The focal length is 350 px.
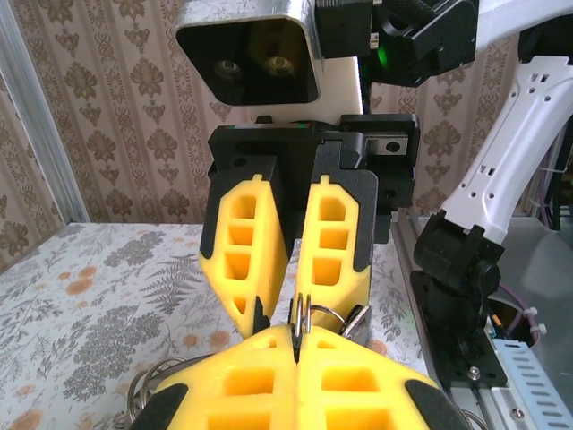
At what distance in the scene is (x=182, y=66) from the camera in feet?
2.133

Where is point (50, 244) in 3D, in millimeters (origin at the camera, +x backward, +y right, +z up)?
(-707, -489, -58)

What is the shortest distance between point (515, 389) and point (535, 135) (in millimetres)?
271

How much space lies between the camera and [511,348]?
423 mm

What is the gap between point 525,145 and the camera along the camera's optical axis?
35.4 cm

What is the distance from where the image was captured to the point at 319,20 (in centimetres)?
10.6

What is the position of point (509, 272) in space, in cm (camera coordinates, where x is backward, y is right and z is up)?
(-54.8, 34.9, -9.1)

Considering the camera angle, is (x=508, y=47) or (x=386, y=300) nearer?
(x=386, y=300)

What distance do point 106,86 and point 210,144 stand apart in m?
0.664

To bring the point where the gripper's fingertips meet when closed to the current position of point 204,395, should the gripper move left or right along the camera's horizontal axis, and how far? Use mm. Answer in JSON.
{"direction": "left", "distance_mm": 17}

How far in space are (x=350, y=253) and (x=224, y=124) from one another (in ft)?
2.039

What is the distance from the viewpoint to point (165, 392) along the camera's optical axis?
0.199 ft

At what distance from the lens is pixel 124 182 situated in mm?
789

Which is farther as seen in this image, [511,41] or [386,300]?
[511,41]

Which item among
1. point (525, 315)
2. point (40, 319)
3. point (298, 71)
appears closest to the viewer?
point (298, 71)

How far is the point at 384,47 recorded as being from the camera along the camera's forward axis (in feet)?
0.708

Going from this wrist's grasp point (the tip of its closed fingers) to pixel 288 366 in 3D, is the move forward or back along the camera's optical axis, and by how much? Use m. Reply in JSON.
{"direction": "back", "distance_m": 0.025}

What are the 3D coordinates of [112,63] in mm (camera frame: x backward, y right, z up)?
(-663, -340, 292)

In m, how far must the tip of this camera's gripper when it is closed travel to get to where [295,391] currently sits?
0.033

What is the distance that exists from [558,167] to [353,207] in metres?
0.683

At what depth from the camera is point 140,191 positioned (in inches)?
31.26

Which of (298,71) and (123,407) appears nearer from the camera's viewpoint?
(298,71)

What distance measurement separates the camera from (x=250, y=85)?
4.95 inches

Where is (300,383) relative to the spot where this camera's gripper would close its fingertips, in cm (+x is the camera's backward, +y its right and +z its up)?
(3.0, 0.0, 0.4)

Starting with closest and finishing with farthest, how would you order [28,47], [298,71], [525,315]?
[298,71] → [525,315] → [28,47]

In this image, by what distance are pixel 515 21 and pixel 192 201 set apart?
66.0cm
